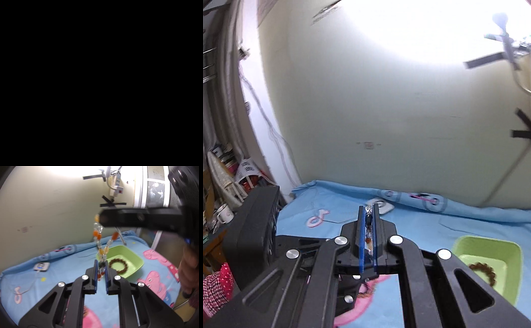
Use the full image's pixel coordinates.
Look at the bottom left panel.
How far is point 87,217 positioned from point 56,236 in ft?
0.619

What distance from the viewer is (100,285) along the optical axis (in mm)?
269

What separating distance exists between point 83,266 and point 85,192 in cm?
36.0

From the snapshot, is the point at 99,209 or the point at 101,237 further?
the point at 101,237

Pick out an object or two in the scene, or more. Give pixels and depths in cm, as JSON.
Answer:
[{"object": "blue light", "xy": [41, 266], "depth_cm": 29.6}, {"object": "light green rectangular plastic tray", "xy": [135, 255], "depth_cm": 34.0}]

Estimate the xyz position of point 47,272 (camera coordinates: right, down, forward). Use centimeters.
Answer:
(-25.3, 13.2, 28.7)

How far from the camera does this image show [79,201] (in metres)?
0.320

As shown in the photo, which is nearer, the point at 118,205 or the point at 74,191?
the point at 74,191

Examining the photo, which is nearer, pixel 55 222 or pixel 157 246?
pixel 55 222

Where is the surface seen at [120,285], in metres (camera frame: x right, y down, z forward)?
(0.020, 0.039, 0.067)

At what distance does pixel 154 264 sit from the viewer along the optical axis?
34.4 centimetres

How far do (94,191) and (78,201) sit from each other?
0.332ft

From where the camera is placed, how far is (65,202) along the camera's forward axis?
0.930 ft

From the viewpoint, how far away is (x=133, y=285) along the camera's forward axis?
0.229 feet

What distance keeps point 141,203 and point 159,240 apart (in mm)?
336

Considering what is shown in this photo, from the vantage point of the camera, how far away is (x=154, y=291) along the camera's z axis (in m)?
0.222

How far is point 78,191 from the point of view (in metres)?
0.288

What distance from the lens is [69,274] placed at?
299 mm
